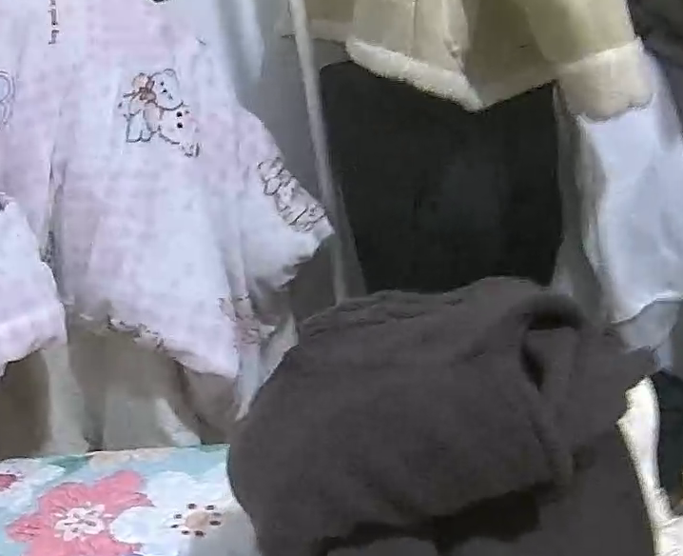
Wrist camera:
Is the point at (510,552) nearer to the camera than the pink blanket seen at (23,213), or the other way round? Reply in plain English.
The point at (510,552) is closest.
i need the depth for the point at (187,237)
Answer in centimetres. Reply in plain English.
Maybe 83.8 centimetres.
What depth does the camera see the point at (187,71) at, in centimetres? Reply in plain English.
It's roughly 87.7 centimetres from the lens.
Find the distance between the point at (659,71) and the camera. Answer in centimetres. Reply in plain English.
Close to 86.9 centimetres.
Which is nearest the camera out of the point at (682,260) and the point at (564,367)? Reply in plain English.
The point at (564,367), it seems.
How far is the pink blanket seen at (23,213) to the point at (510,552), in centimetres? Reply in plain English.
About 72.2 centimetres.
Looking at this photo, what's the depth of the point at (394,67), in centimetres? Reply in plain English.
The depth is 72.7 centimetres.
